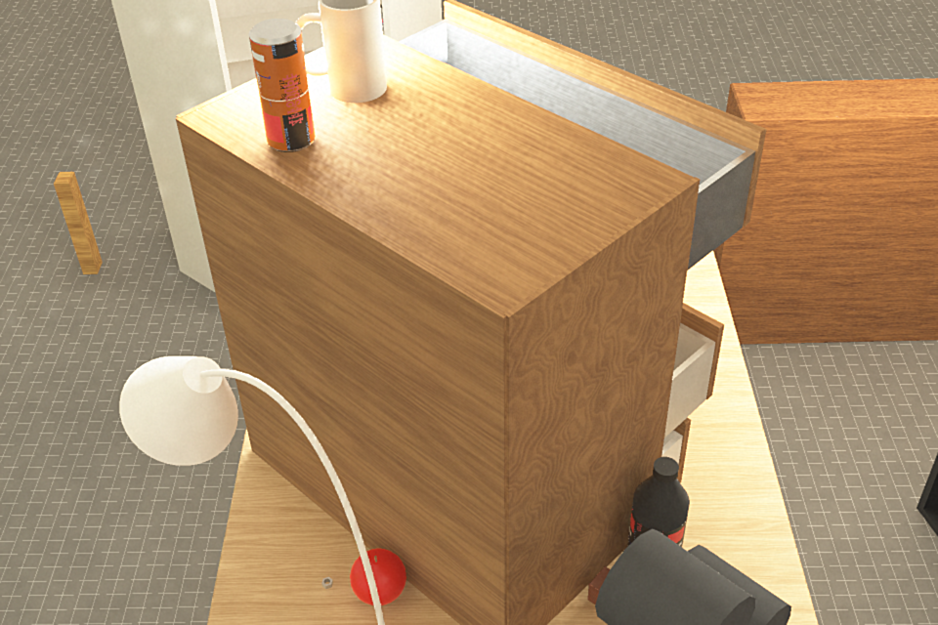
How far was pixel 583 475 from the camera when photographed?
125.6 cm

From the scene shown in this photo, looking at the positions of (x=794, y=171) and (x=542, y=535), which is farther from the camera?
(x=794, y=171)

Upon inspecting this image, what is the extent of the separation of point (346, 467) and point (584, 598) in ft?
1.147

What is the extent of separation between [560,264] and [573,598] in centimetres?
56.1

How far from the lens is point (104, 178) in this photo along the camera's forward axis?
3311mm

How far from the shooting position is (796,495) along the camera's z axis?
2.338m

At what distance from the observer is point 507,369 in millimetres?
1020

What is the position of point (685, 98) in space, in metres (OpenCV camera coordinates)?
(0.250, -0.248, 1.269)

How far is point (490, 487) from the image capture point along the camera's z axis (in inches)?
45.32

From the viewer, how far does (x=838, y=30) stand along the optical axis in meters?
3.907

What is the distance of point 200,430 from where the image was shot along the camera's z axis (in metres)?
1.121

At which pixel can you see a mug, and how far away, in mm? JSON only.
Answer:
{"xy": [351, 49], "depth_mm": 1218}

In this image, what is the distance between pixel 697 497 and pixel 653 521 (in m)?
0.221

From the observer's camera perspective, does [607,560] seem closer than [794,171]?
Yes

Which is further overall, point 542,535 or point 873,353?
point 873,353

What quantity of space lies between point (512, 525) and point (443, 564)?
0.191m

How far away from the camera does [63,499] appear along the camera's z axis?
2378mm

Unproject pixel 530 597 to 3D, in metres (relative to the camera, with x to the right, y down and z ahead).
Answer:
(0.072, 0.338, 1.303)
